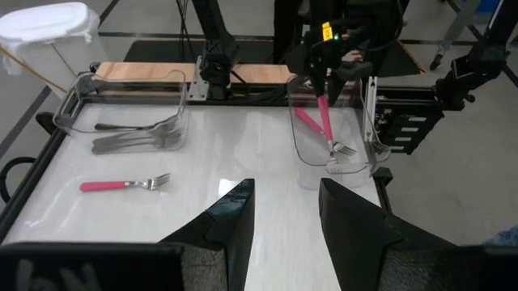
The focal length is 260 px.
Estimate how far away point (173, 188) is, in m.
0.546
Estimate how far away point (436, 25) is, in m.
2.682
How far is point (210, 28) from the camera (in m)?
0.574
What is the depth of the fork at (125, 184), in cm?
52.0
